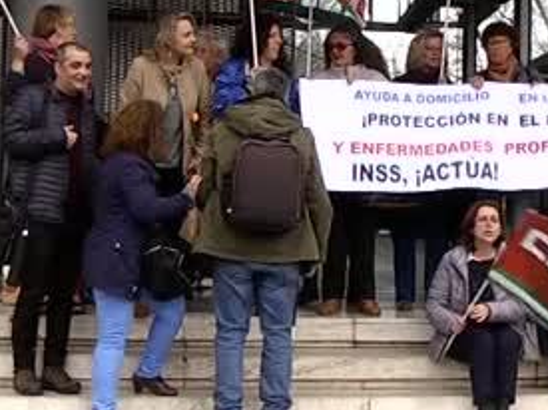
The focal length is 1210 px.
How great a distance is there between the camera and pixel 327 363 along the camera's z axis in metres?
7.72

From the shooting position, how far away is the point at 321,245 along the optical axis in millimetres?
7001

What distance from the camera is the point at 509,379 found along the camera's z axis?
7.05 metres

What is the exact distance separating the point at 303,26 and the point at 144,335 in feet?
22.3

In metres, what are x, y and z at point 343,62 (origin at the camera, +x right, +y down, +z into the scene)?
(0.49, -1.00, 8.51)

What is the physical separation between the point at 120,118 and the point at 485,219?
223cm

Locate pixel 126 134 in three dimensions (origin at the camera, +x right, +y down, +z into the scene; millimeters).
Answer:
(-798, -397, 6942)

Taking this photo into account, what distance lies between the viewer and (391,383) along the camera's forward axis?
25.3 ft

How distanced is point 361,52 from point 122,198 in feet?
8.75

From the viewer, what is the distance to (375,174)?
8.23 m

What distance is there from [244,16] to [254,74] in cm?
363

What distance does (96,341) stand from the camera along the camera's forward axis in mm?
7609

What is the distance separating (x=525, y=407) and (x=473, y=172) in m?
1.71

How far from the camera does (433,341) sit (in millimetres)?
7807

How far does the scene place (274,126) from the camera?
681 cm

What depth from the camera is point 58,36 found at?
25.4 feet

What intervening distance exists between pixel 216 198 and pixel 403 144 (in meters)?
1.89

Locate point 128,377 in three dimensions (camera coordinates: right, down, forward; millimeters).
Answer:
(-858, 1043, 7695)
